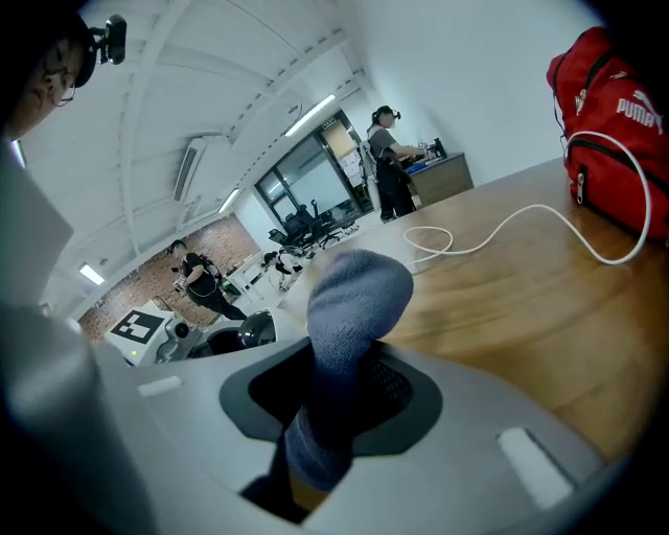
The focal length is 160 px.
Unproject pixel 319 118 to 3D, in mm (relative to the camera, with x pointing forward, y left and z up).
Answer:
(2938, 378, 3357)

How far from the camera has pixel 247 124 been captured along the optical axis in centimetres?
188.3

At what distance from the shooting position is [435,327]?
15.0cm

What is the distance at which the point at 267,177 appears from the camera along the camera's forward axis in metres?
4.273

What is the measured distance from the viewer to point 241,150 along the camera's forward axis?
264.9 centimetres

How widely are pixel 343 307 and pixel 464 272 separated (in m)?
0.194

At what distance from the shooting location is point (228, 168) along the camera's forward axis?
9.388ft

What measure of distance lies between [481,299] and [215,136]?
3.334 metres

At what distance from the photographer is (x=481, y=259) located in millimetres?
174

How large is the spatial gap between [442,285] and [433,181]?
1259mm

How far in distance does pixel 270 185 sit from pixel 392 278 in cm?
531.8

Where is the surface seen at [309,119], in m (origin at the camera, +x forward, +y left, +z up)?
(2.871, 0.585, 3.260)

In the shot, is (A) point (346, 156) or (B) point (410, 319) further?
(A) point (346, 156)

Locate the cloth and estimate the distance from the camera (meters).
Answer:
(350, 304), 0.087 meters

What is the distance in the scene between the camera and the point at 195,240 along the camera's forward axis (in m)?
3.739

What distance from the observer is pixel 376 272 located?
0.096m

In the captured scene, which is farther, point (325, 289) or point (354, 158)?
point (354, 158)

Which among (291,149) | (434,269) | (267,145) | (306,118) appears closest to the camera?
(434,269)
